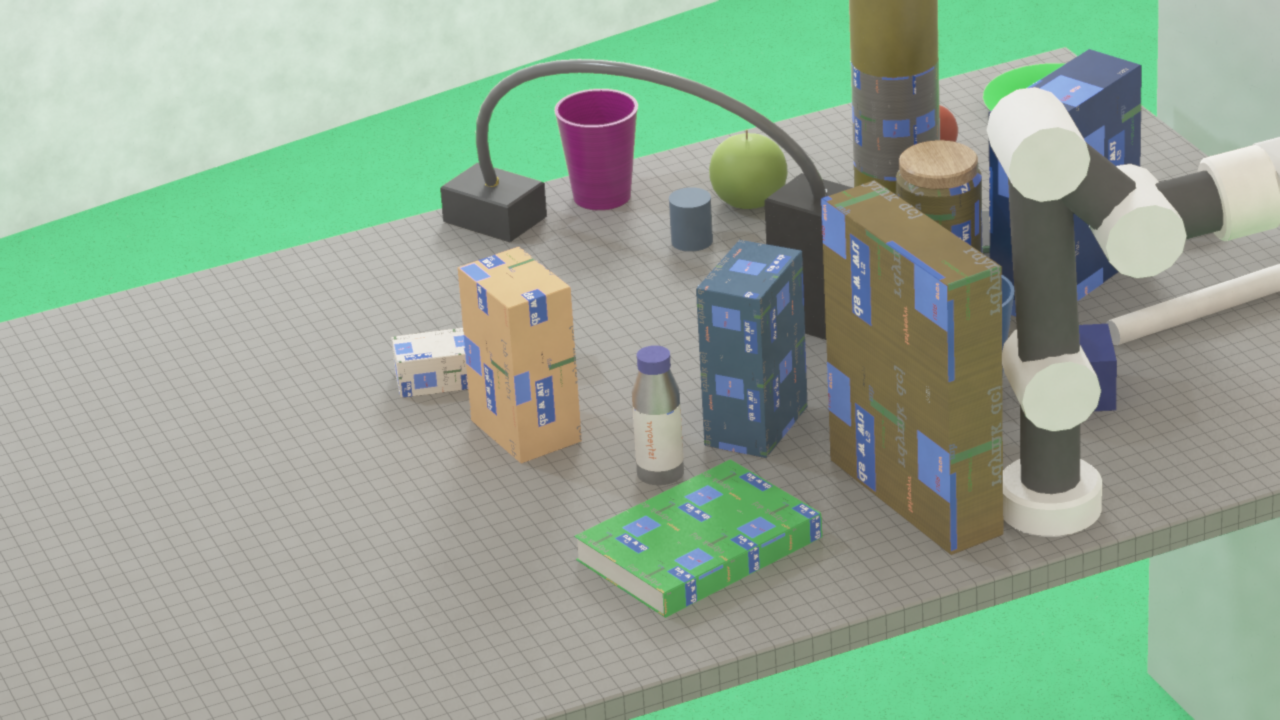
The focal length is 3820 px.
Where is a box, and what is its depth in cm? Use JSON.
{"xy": [520, 354], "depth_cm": 344.2}
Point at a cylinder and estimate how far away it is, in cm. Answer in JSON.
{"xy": [690, 219], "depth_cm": 380.3}
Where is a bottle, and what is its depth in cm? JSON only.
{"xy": [657, 418], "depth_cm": 341.6}
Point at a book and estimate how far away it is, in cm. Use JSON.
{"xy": [698, 537], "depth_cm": 333.0}
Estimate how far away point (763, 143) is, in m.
3.860
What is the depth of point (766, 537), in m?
3.324
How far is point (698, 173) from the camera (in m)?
3.963
